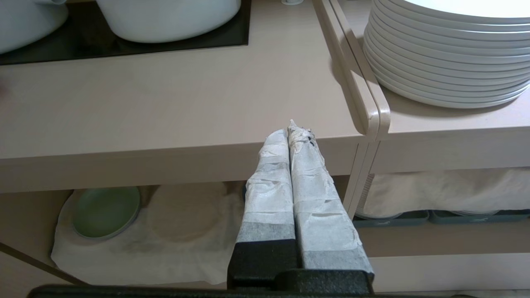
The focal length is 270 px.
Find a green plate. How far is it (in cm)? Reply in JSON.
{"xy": [105, 211], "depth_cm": 76.9}
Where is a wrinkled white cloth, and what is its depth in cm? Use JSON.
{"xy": [174, 248], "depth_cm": 69.9}
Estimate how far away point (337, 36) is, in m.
0.454
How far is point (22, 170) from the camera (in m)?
0.376
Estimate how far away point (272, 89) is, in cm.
41.2
